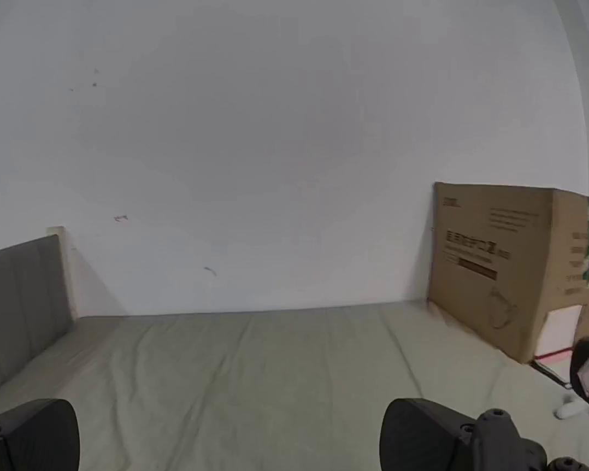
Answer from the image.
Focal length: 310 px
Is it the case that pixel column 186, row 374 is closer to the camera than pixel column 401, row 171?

yep

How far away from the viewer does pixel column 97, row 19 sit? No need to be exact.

895 millimetres

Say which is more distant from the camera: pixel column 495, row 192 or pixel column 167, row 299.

pixel column 167, row 299

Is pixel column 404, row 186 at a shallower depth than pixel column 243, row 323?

nope

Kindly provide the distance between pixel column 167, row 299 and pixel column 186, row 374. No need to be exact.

468 millimetres

